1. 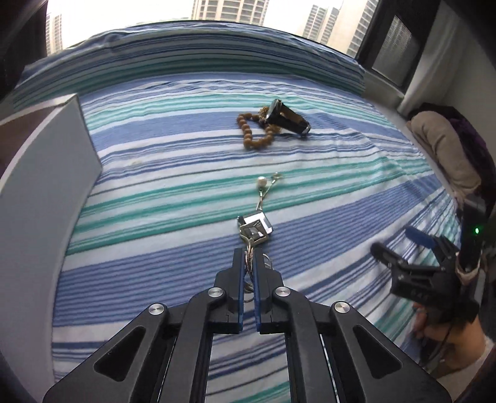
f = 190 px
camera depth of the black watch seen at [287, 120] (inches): 10.3
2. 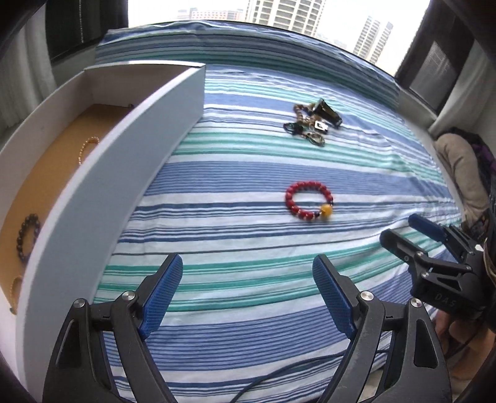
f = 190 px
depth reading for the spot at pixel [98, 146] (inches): 4.8
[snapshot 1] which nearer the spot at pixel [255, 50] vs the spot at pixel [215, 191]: spot at pixel [215, 191]
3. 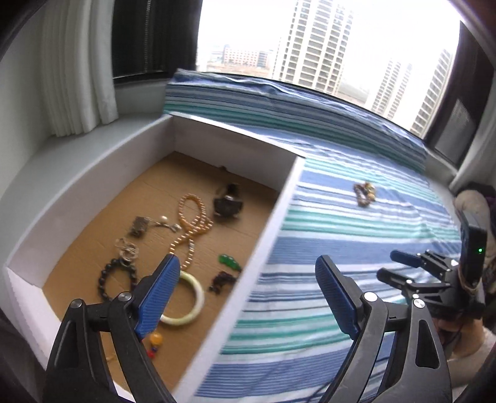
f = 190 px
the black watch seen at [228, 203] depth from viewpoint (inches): 12.6
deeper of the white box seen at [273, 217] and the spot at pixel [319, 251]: spot at pixel [319, 251]
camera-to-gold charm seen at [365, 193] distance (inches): 17.3
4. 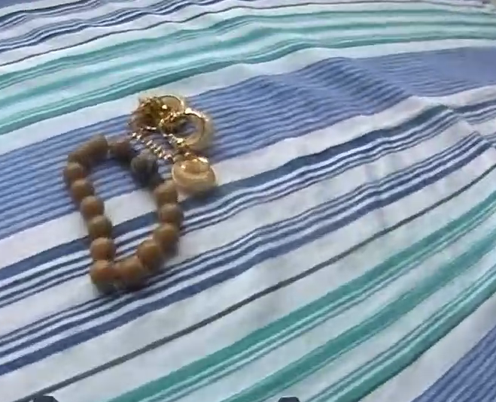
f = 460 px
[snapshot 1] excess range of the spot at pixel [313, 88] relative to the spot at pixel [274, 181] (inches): 9.2
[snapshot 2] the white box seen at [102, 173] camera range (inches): 5.1
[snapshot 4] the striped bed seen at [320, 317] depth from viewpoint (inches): 7.5
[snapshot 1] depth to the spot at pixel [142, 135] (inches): 8.5
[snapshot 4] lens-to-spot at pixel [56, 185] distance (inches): 7.7
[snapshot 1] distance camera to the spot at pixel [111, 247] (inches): 5.4
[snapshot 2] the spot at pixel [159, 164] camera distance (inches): 9.1
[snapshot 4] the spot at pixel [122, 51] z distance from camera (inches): 10.2
